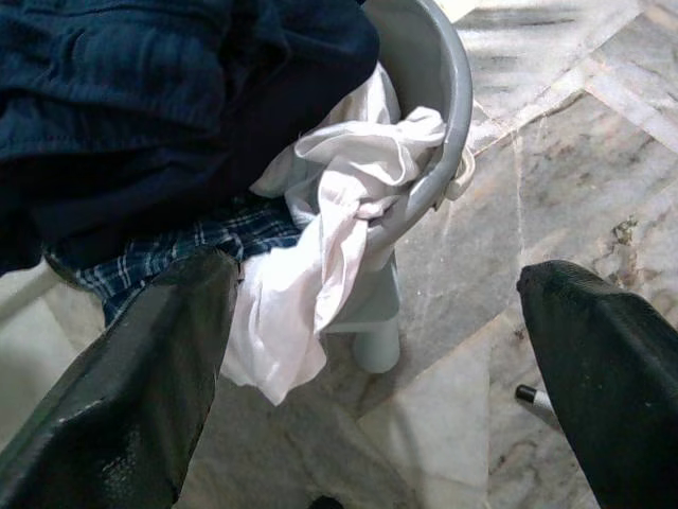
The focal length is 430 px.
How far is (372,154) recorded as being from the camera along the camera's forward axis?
0.257 meters

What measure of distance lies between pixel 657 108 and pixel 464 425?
866 mm

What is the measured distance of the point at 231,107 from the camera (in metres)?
0.216

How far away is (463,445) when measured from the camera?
0.727m

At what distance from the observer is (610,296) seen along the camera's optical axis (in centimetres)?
7.2

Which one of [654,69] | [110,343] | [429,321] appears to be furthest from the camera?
[654,69]

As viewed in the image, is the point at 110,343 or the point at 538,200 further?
the point at 538,200

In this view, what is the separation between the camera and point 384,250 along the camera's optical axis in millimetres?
267

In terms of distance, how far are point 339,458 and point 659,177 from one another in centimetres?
88.6

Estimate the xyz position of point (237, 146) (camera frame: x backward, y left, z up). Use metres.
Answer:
(-0.237, 0.057, 0.060)

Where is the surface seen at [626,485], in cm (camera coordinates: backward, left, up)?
(-6.6, -4.5, -3.6)

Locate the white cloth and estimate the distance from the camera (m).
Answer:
(340,202), 0.245 m

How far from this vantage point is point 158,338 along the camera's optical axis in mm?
63

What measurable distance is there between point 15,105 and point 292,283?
0.148 m

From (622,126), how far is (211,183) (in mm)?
1065

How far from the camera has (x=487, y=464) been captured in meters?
0.714

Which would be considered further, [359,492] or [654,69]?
[654,69]

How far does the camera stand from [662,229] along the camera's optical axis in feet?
2.848
